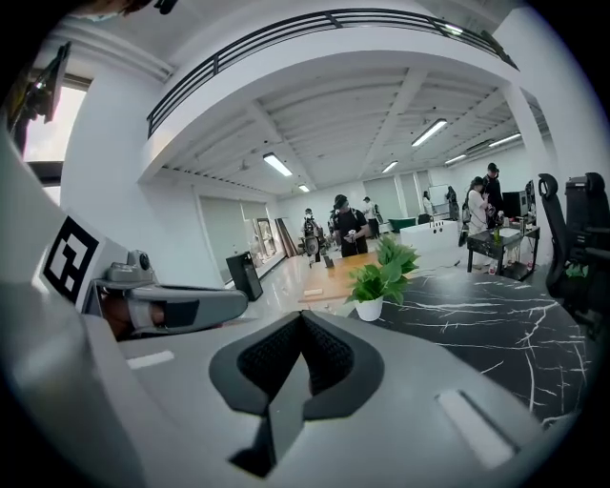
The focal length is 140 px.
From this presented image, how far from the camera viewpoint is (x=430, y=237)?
10.110 ft

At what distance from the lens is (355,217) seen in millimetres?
1981

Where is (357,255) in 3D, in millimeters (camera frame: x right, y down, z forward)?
(742, 188, 1919)

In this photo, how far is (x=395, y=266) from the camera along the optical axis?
0.37 m

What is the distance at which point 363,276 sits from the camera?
45.0 centimetres

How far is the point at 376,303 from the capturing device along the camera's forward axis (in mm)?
409

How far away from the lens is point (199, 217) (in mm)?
2564

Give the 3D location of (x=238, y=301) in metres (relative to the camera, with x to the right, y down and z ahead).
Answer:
(-0.067, 0.061, 0.135)

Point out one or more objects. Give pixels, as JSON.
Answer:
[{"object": "plant", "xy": [378, 274]}]

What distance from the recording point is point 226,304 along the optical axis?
0.12 metres

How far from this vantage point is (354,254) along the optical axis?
207.7 centimetres
